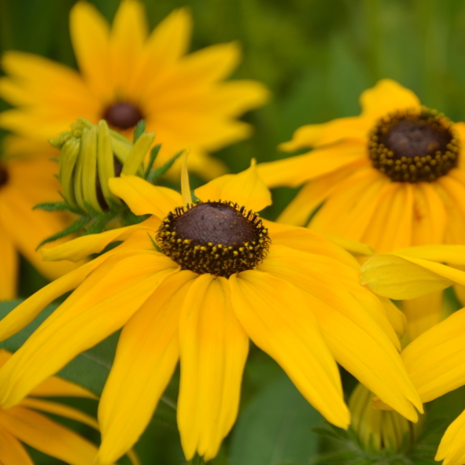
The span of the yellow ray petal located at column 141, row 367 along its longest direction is 3.3 centimeters.
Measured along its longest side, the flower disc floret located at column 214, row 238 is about 1.9 centimeters.
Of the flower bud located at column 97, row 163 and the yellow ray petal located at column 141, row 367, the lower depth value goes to the yellow ray petal.
